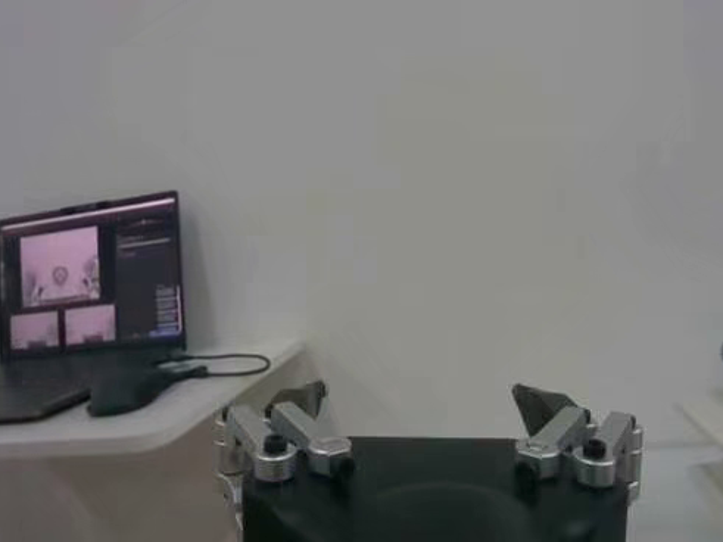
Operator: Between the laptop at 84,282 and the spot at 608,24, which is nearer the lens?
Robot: the spot at 608,24
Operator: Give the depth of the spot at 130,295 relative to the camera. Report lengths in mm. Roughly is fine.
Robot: 799 millimeters
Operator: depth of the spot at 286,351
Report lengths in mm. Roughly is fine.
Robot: 717 millimeters
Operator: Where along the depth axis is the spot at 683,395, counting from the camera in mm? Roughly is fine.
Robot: 628 millimeters
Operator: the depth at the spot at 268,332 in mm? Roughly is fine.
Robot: 793 millimeters
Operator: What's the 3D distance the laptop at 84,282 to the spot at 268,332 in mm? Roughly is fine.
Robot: 314 millimeters
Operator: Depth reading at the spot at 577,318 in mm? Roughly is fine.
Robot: 661 millimeters
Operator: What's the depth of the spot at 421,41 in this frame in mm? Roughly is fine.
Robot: 694 millimeters
